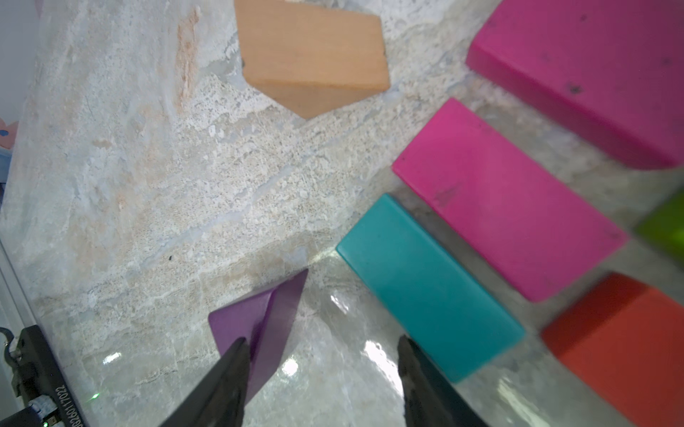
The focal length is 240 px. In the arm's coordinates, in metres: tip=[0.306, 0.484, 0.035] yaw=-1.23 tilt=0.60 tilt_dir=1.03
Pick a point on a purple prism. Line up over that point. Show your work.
Purple prism: pixel (259, 321)
Spot straight below the gripper: (345, 328)
Gap right in the image ≈ -0.025 m
Gap up in the image ≈ 0.009 m
Image right, in the arm's axes = (cos(yaw), sin(yaw)) = (cos(-1.23), sin(-1.23)) = (0.334, -0.942)
Image up, in the arm's axes = (-sin(yaw), cos(yaw)) = (0.942, 0.334)
Move = gap right × image right + gap up × image up = -0.025 × (0.334, -0.942) + 0.009 × (0.942, 0.334) = (0.000, 0.027) m
New position = tip + move = (0.306, 0.484) + (0.000, 0.027) = (0.306, 0.511) m
Distance to move = √(0.000² + 0.027²) = 0.027 m
Lined up to begin with (within 0.02 m)? 0.027 ≥ 0.02, so no
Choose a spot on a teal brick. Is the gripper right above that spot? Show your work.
Teal brick: pixel (425, 284)
Spot straight below the gripper: (345, 328)
Gap right in the image ≈ 0.035 m
Gap up in the image ≈ 0.027 m
Image right, in the arm's axes = (cos(yaw), sin(yaw)) = (cos(-1.23), sin(-1.23)) = (0.334, -0.942)
Image up, in the arm's axes = (-sin(yaw), cos(yaw)) = (0.942, 0.334)
Move = gap right × image right + gap up × image up = 0.035 × (0.334, -0.942) + 0.027 × (0.942, 0.334) = (0.037, -0.024) m
New position = tip + move = (0.306, 0.484) + (0.037, -0.024) = (0.343, 0.460) m
Distance to move = √(0.037² + (-0.024)²) = 0.044 m
Lined up (within 0.02 m)? 0.044 ≥ 0.02, so no
